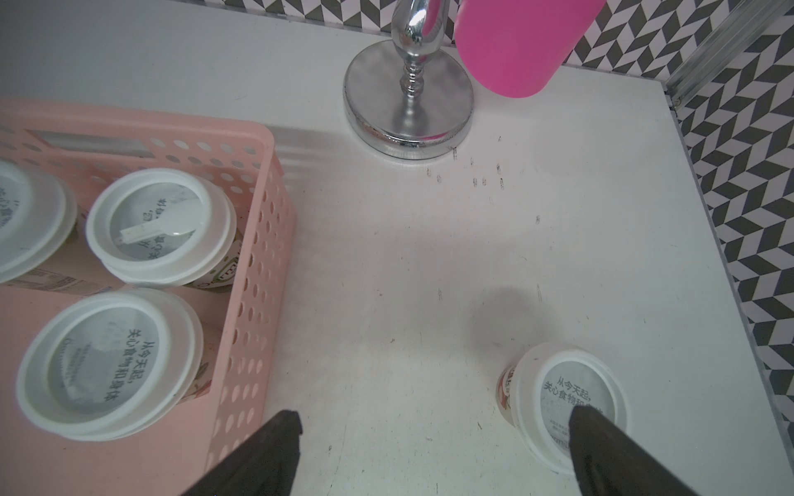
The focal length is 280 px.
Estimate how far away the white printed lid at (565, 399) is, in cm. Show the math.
True size ≈ 6.9 cm
Edges: (521, 434), (608, 368)
Size in pixels = √((608 − 521)² + (434 − 368)²) = 109 px
Depth = focal length × true size / size in pixels = 280 × 6.9 / 109 = 17.7 cm
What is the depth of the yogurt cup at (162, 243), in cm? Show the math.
True size ≈ 7.0 cm
Edges: (161, 287), (166, 168)
Size in pixels = √((166 − 161)² + (287 − 168)²) = 119 px
Depth = focal length × true size / size in pixels = 280 × 7.0 / 119 = 16.5 cm
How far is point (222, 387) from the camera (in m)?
0.140
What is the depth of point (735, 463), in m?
0.247
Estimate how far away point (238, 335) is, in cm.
15.7
